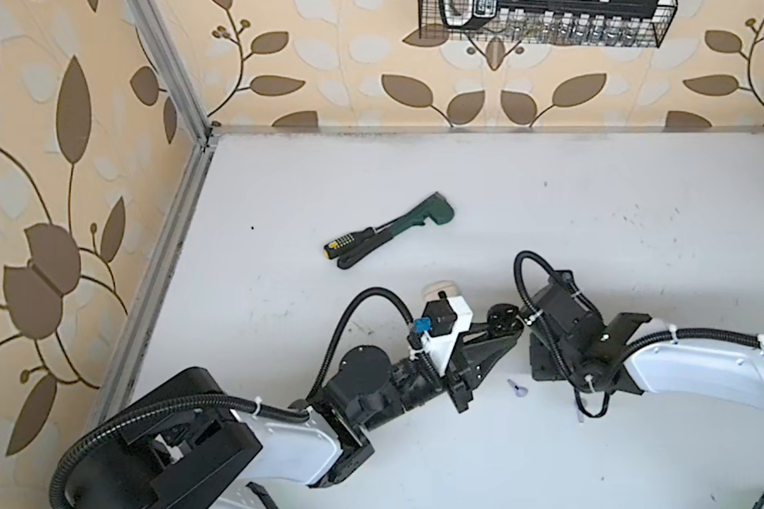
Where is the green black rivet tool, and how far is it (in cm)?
(436, 209), 108.7 cm
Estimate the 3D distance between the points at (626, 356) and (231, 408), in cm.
37.4
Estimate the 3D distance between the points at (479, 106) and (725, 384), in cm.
79.1
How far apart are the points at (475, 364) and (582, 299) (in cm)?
19.2
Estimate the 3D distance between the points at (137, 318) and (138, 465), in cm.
63.5
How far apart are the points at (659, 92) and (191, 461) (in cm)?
102.1
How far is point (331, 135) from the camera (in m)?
1.222
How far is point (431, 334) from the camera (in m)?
0.664
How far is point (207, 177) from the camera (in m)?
1.165
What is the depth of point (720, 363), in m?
0.541
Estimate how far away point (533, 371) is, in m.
0.820
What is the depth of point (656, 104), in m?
1.212
